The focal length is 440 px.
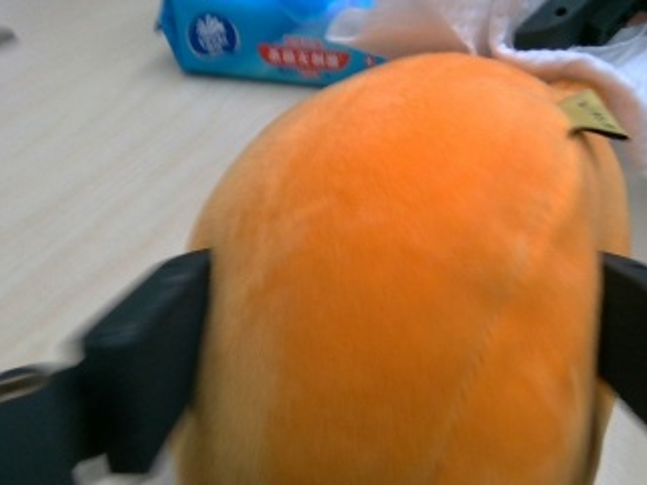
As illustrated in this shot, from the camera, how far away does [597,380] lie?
3.00 inches

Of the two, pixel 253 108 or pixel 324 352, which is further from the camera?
pixel 253 108

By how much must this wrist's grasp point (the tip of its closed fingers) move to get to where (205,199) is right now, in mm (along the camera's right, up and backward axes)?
(-80, 30, -124)

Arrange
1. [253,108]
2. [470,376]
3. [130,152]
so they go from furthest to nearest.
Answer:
[253,108] → [130,152] → [470,376]

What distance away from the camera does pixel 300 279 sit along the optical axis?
0.069 m

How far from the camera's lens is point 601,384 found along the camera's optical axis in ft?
0.254

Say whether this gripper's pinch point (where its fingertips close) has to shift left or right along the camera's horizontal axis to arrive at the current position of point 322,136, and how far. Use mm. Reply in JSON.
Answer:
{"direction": "left", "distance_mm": 19}

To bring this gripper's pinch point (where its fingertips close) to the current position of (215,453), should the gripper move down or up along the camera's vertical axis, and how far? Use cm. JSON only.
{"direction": "down", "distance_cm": 2.8}

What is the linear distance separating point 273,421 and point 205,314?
0.025 meters

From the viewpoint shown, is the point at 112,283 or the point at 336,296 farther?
the point at 112,283

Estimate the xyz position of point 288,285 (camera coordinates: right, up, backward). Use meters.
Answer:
(-0.005, -0.007, -0.070)

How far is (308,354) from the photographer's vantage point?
0.216 ft

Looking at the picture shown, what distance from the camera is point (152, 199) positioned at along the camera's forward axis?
9.31 inches

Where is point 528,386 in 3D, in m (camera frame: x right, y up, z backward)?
(0.031, -0.022, -0.064)

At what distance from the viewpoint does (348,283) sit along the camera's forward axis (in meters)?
0.067

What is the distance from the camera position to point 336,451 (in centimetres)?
6.2

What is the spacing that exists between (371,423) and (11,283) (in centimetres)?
19.8

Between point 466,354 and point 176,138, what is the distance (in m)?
0.250

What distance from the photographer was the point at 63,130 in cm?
27.9

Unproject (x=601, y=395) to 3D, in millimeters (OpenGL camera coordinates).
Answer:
(52, -29, -78)

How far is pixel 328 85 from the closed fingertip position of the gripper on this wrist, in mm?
226

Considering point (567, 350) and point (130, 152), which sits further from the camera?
point (130, 152)

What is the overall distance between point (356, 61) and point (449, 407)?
26.9cm

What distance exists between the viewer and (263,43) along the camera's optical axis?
29.3cm

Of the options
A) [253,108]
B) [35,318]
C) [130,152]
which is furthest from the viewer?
[253,108]

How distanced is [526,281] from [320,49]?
259 mm

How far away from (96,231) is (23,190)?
5.6 cm
